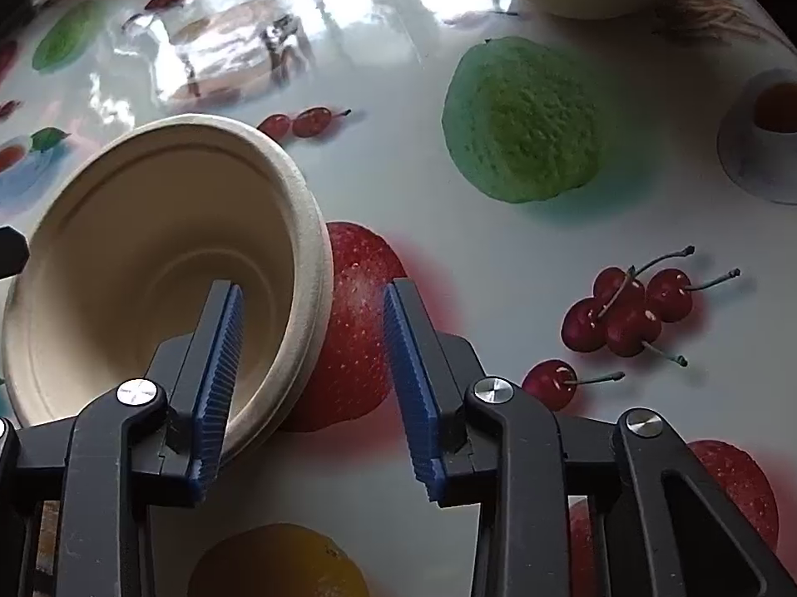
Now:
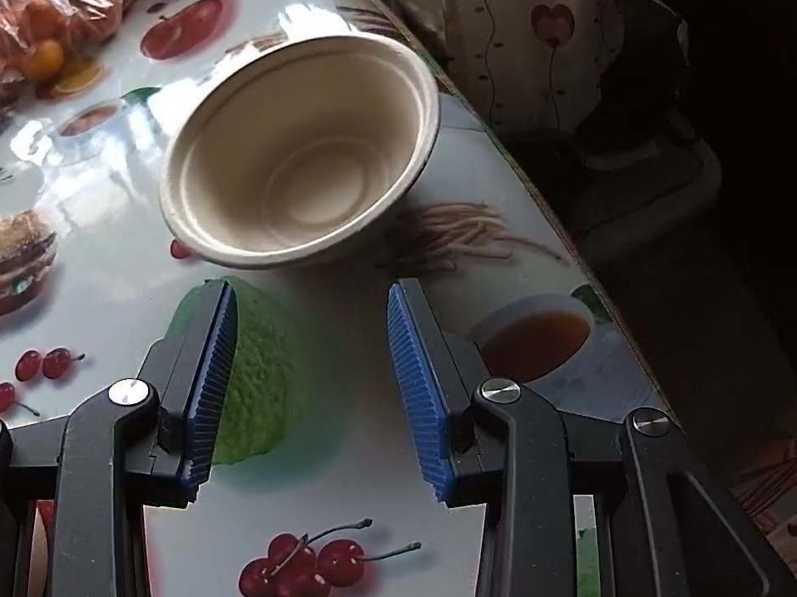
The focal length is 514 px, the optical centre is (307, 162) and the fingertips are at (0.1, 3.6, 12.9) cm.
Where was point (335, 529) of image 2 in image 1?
[661, 258]
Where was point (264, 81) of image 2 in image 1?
out of view
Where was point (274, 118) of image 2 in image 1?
out of view
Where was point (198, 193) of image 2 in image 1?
out of view
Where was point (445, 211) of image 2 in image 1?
out of view
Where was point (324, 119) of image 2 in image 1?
out of view
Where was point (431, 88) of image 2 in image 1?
out of view
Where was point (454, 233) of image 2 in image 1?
[712, 14]
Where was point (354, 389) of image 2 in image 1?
[659, 125]
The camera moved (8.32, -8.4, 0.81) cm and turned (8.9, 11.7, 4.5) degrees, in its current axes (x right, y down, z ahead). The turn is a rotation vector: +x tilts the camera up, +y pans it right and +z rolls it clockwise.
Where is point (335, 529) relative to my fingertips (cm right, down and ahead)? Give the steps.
In image 1: (661, 258)
Lens distortion: too large to triangulate
Depth by eye ≈ 15.1 cm
Right of the camera ≈ 1.0 cm
Down from the camera ≈ 13.3 cm
Offset = (right, down, depth) - fingertips = (1.0, 13.3, 15.1) - (0.1, 3.6, 12.9) = (0.9, 9.7, 2.2) cm
Is that point where the fingertips would close? no
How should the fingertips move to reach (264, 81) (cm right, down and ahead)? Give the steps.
In image 1: out of view, so can't triangulate
Depth by eye ≈ 26.5 cm
Right of the camera = (x - centre x) × depth / focal length = (264 - 307) × 26.5 / 514 = -2.2 cm
Down from the camera = (y - centre y) × depth / focal length = (81 - 162) × 26.5 / 514 = -4.2 cm
Offset = (right, down, depth) - fingertips = (-2.2, -4.2, 26.5) - (0.1, 3.6, 12.9) = (-2.3, -7.8, 13.6) cm
Is that point where the fingertips would close? no
